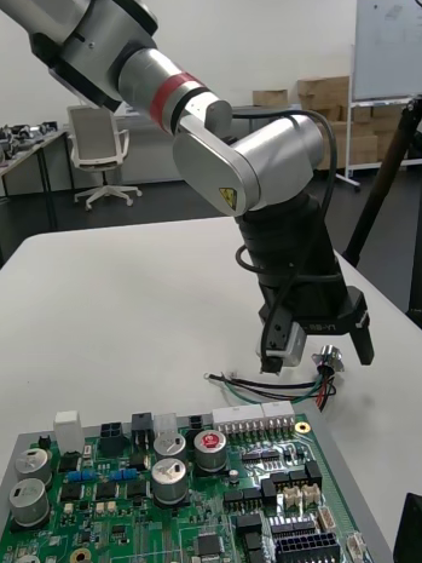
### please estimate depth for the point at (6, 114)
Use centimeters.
464.5 cm or so.

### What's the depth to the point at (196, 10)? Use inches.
Somewhere near 175.6 in.

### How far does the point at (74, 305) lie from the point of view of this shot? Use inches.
The depth is 32.3 in.

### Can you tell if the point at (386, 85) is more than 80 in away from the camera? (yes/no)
Yes

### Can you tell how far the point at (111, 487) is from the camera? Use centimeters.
The camera is 25.5 cm from the point at (111, 487).

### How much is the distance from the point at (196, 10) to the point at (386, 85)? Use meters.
About 1.903 m apart.

